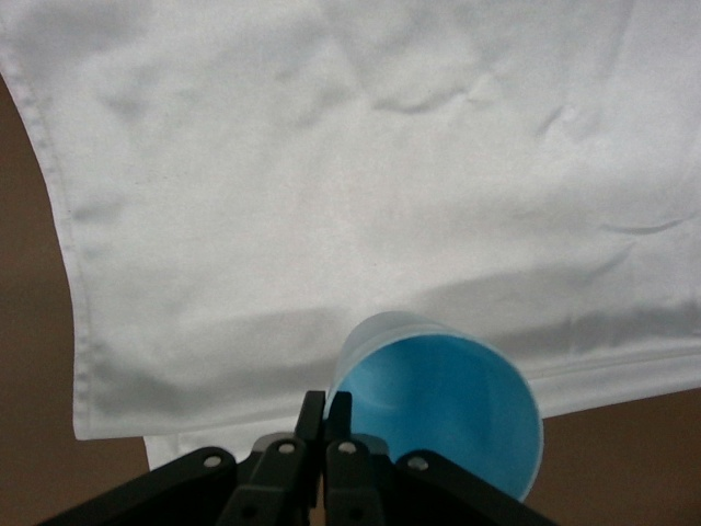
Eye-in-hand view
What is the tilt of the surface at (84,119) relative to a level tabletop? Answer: about 8°
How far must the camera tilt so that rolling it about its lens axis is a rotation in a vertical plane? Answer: about 86°
